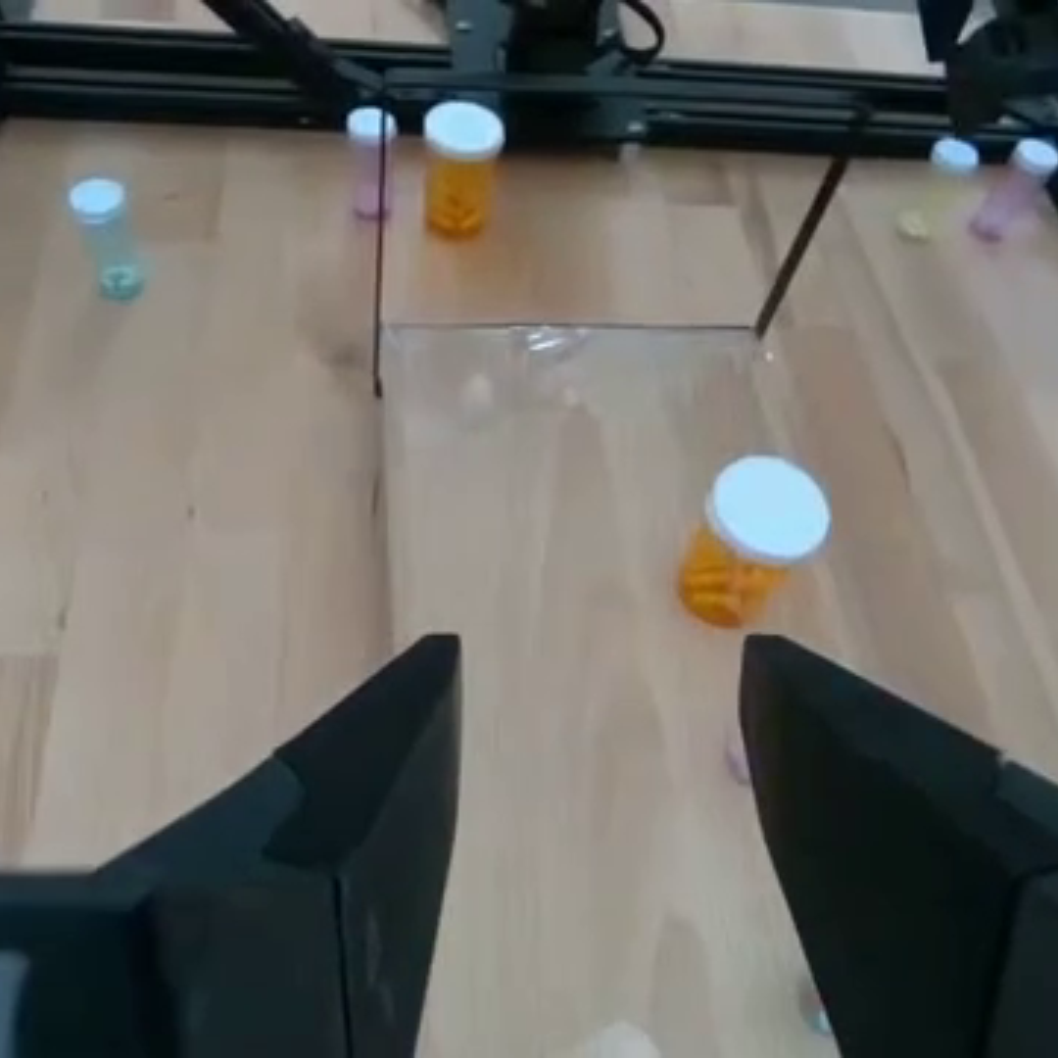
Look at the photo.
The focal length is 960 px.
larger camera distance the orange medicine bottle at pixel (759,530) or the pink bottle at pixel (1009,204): pink bottle
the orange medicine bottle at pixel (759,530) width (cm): 3.7
